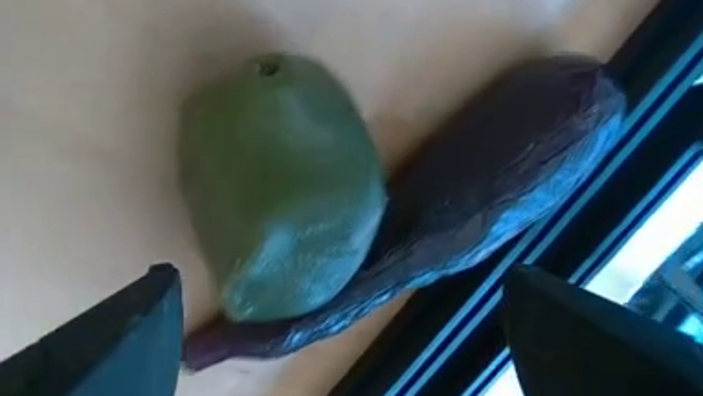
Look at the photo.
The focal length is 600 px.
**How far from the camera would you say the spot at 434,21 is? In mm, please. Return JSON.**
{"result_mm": 178}

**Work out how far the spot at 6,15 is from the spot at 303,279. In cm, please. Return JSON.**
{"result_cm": 9}

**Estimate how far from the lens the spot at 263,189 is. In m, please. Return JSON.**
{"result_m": 0.13}

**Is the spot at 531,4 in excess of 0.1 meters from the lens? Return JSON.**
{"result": true}

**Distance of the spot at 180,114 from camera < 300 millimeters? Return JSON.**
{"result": true}

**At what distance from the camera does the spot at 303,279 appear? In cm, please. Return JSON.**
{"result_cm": 14}

